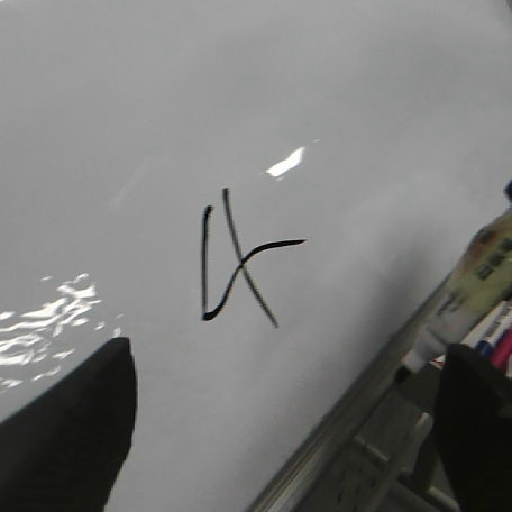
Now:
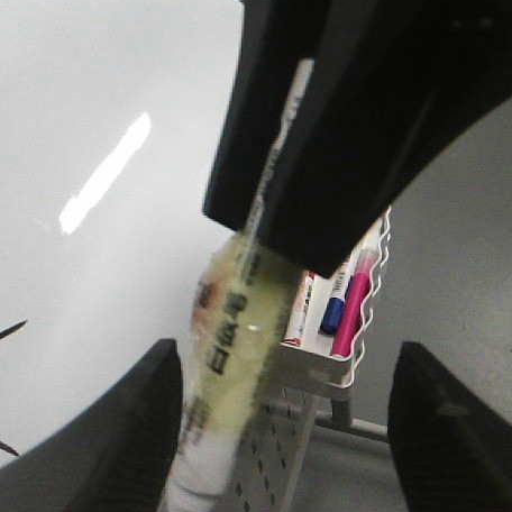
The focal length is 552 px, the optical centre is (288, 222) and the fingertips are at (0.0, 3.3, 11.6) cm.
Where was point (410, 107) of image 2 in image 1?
out of view
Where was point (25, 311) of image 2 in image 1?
[310, 234]
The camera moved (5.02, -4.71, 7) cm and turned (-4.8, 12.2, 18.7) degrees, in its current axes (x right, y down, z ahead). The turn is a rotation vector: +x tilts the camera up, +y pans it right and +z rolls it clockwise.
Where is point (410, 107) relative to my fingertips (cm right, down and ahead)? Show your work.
Match in image 1: out of view, so can't triangulate
Depth by eye ≈ 12.0 cm
Right of the camera = (x − centre x) × depth ÷ focal length = (410 − 288) × 12.0 ÷ 552 = 2.7 cm
Down from the camera = (y − centre y) × depth ÷ focal length = (107 − 222) × 12.0 ÷ 552 = -2.5 cm
Offset = (right, down, depth) − fingertips = (2.7, -2.5, 12.0) − (0.0, 3.3, 11.6) = (2.7, -5.8, 0.4) cm
Would closing now pinch that exact spot? no
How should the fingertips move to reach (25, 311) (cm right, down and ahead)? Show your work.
Match in image 1: (310, 234)
Lens distortion: small
Corrected for the turn = (310, 234) rotated by (4.8, -12.2, -18.7) degrees = (189, 200)
Shift in x = 189 − 25 = 164 px
Pixels from centre = 189 − 288 = -99 px
Depth = (focal length × move right − pixels from centre × move ahead) ÷ shift = (552 × 5.02 − (-99) × 7) ÷ 164 = (2771.04 − (-693)) ÷ 164 = 3464.04 ÷ 164 = 21.1 cm
Right of the camera ≈ -9.9 cm
Down from the camera ≈ 3.4 cm
Offset = (right, down, depth) − fingertips = (-9.9, 3.4, 21.1) − (0.0, 3.3, 11.6) = (-9.9, 0.1, 9.5) cm
Would closing now pinch that exact spot? no
